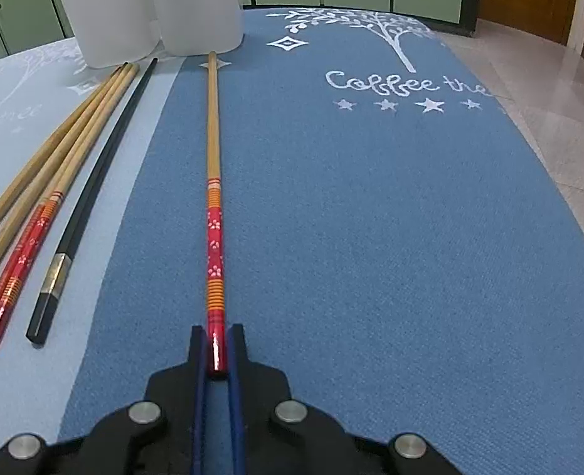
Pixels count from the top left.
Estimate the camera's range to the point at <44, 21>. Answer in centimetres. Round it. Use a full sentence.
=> As far as I can tell, the point at <44, 21> is 138 centimeters from the camera.
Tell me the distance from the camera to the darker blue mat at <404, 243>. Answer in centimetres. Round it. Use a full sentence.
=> The depth at the darker blue mat at <404, 243> is 15 centimeters.
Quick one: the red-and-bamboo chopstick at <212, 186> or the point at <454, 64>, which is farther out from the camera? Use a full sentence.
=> Of the point at <454, 64> and the red-and-bamboo chopstick at <212, 186>, the more remote from the camera is the point at <454, 64>.
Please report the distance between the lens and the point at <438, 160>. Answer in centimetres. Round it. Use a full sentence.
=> As far as I can tell, the point at <438, 160> is 19 centimeters from the camera.
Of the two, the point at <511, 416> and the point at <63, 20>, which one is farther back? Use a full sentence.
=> Between the point at <511, 416> and the point at <63, 20>, the object deeper in the scene is the point at <63, 20>.
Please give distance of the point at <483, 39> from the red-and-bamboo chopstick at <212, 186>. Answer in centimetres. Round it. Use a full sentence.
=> Measured point to point, the point at <483, 39> and the red-and-bamboo chopstick at <212, 186> are 219 centimeters apart.
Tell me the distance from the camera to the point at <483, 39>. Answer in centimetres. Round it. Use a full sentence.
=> The point at <483, 39> lies at roughly 172 centimeters from the camera.
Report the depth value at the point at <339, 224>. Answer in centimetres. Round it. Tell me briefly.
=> The point at <339, 224> is at a depth of 16 centimeters.
